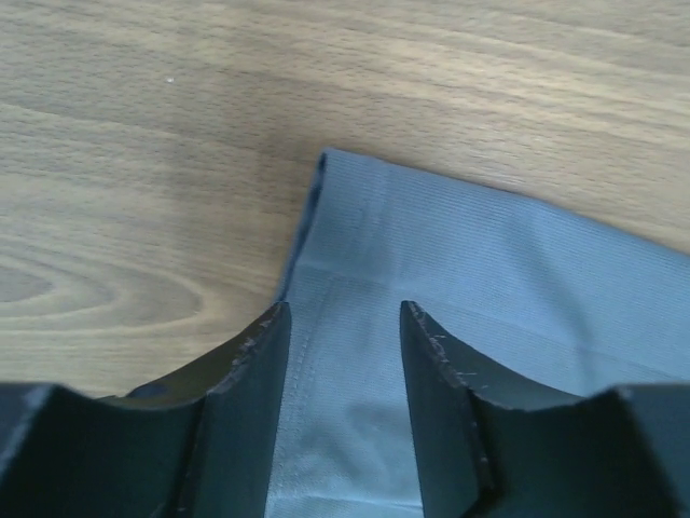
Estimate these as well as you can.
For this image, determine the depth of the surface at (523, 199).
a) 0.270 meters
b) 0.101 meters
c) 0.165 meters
c
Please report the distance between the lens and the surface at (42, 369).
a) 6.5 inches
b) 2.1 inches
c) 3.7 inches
a
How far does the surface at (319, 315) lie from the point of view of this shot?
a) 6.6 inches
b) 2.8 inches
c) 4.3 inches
a
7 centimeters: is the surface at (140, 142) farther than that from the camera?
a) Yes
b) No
a
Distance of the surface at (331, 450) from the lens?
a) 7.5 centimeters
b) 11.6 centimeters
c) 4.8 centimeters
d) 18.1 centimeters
d
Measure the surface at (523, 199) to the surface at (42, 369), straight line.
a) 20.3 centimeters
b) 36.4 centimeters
a
